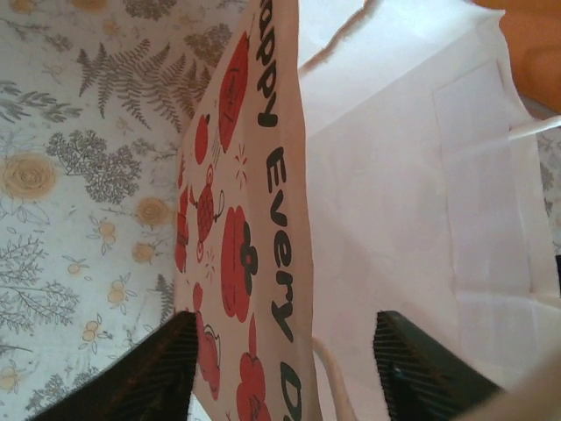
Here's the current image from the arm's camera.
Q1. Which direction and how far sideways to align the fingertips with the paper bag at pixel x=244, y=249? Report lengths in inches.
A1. left by 0.7 inches

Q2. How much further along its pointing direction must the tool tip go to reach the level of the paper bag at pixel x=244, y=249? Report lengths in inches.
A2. 2.4 inches

